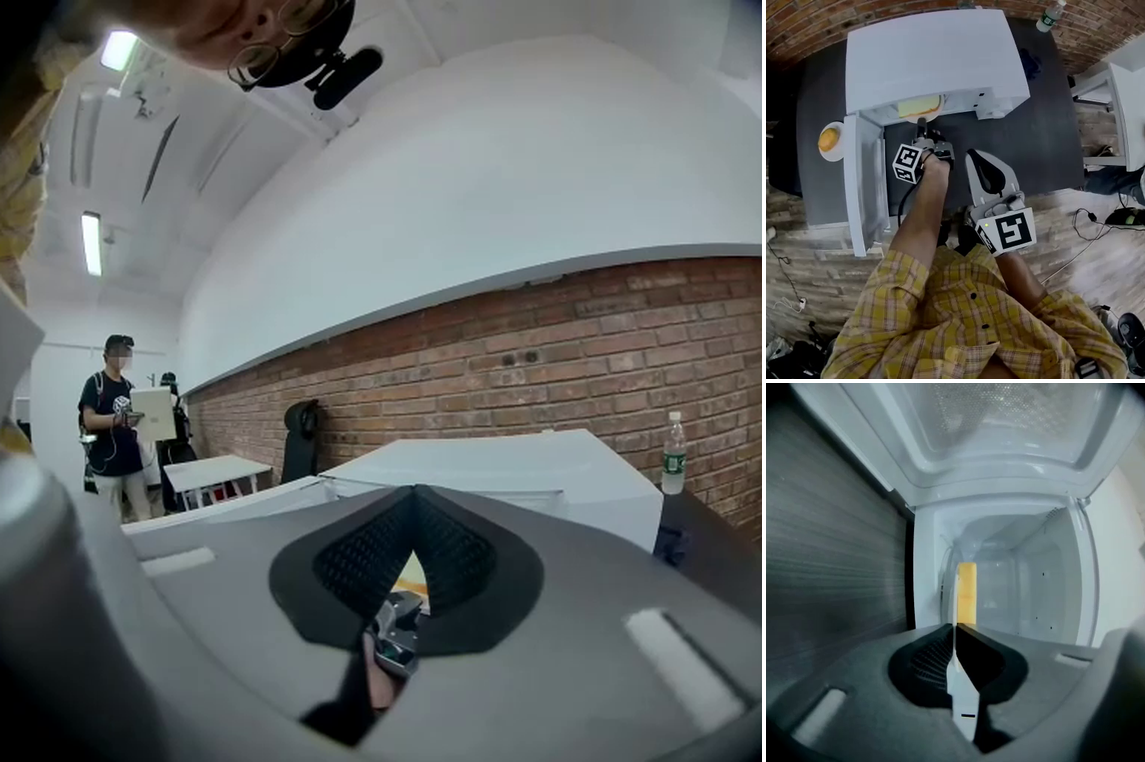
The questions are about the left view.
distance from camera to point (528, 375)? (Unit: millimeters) 589 mm
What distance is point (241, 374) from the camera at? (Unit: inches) 67.6 in
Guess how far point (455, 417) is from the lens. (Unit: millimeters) 726 mm
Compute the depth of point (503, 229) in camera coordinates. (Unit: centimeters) 50.6 cm
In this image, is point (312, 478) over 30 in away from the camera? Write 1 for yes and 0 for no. 0
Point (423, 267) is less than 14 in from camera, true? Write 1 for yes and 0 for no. 0
